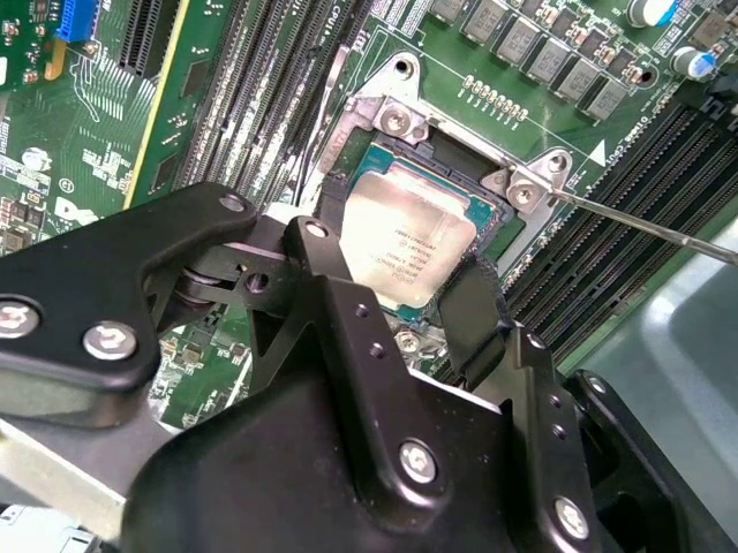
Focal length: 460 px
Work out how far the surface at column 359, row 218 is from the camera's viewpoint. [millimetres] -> 148 millimetres
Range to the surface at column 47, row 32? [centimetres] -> 11.8 centimetres
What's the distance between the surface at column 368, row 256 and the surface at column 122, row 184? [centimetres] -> 8.7 centimetres
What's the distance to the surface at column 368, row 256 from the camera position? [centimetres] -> 15.4 centimetres
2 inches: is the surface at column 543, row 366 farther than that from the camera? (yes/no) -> Yes
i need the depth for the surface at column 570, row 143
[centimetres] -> 13.9 centimetres
